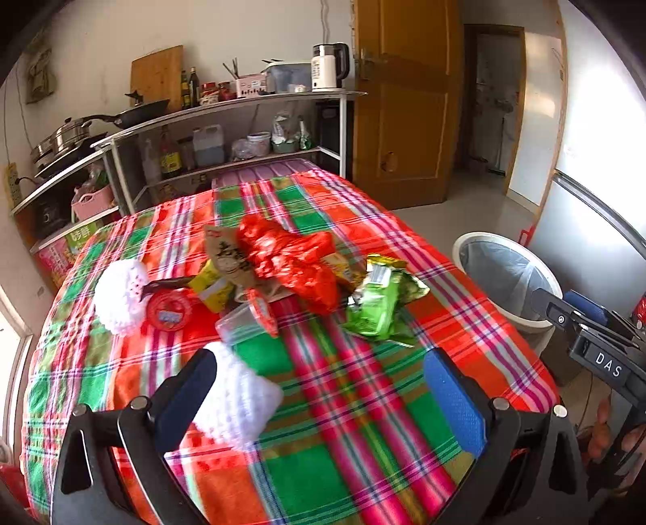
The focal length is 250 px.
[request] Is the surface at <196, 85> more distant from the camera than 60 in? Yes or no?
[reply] no
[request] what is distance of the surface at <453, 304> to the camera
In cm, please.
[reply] 23.1 cm
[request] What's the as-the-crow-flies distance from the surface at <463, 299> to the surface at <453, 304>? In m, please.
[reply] 0.018 m
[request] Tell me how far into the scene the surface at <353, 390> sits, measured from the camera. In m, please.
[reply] 0.171 m
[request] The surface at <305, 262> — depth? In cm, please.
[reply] 20.8 cm
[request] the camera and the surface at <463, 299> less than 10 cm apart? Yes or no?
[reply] no
